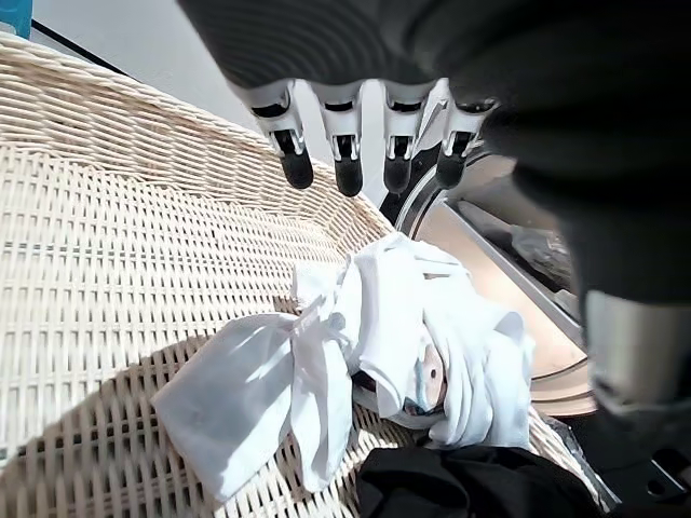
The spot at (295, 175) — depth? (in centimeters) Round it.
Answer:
Close to 15cm.
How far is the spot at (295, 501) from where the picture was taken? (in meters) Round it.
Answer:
Around 0.18m.
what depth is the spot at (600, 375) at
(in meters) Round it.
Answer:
That's 0.09m.
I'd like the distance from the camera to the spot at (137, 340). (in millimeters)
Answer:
It's roughly 198mm from the lens.
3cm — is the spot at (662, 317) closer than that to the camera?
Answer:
No.
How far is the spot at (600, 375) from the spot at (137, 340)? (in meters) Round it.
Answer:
Just about 0.22m.
